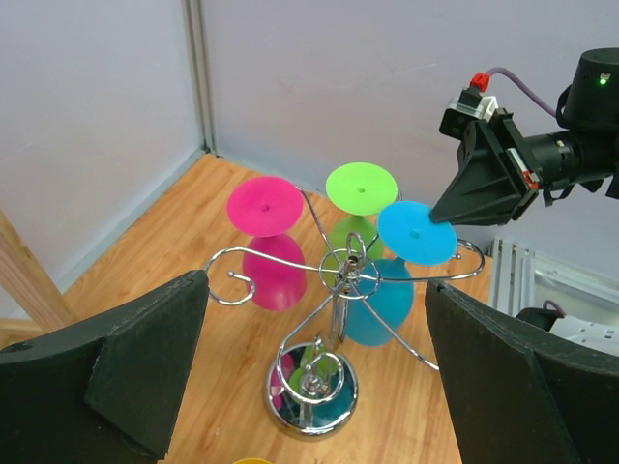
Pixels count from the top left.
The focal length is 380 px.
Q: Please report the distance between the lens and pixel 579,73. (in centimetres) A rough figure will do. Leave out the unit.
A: 34
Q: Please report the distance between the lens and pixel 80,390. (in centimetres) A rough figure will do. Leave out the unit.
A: 7
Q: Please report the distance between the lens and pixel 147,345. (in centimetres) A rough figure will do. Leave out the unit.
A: 10
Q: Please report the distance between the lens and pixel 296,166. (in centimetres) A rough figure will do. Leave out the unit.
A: 92
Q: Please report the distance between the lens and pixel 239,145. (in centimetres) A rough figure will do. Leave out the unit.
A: 94
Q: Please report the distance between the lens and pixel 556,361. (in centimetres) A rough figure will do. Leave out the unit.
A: 7
